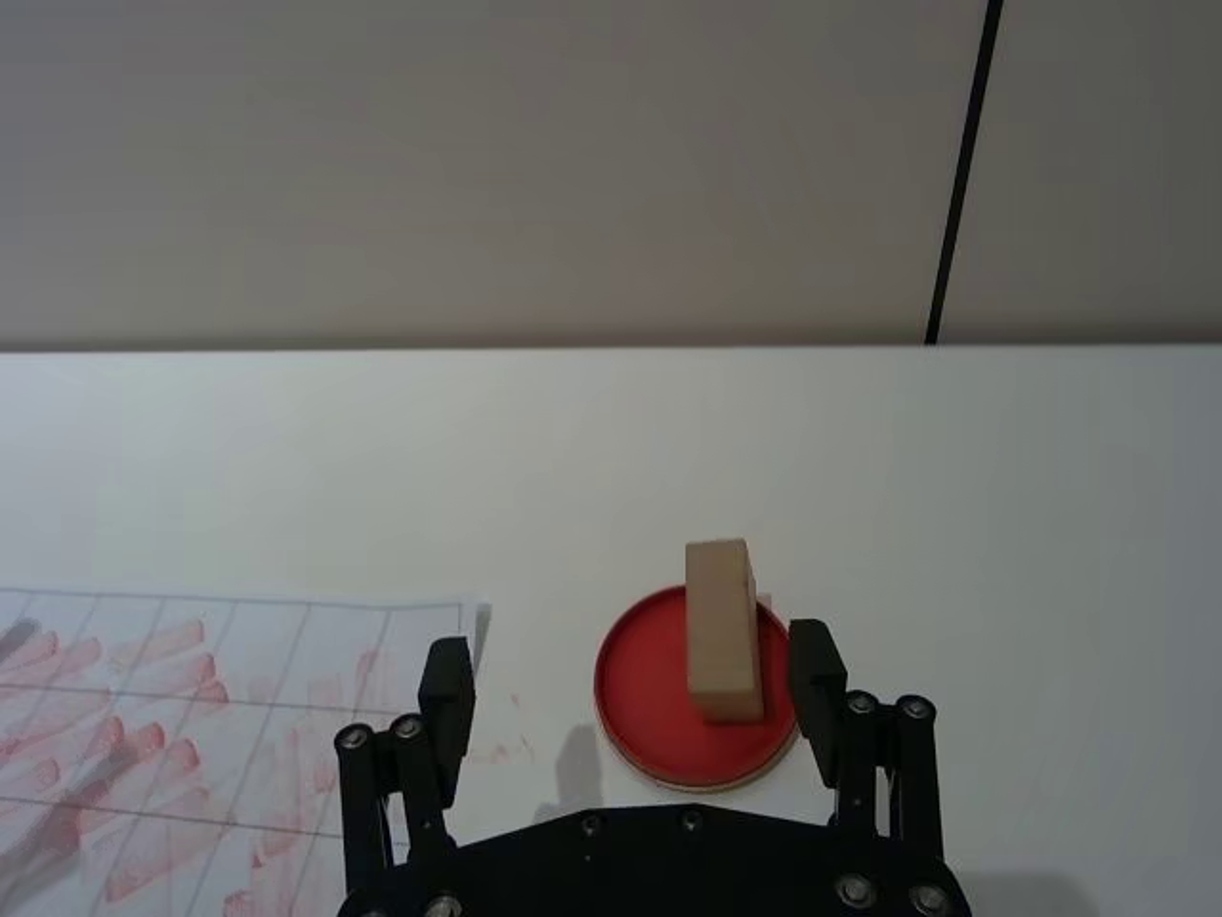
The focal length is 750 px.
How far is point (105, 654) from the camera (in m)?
0.309
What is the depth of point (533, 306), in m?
0.362
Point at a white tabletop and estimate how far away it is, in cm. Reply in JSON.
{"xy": [1072, 553], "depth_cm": 26.6}
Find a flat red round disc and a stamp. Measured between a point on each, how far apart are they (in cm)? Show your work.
Flat red round disc: at (650, 692), depth: about 25.5 cm
Stamp: at (720, 629), depth: about 23.2 cm
Gap across the image: about 3.4 cm
Depth gap = 25.5 - 23.2 = 2.3 cm
Total distance = sqrt(gap across the image^2 + depth gap^2) = sqrt(3.4^2 + 2.3^2) = 4.1 cm
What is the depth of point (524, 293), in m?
0.357
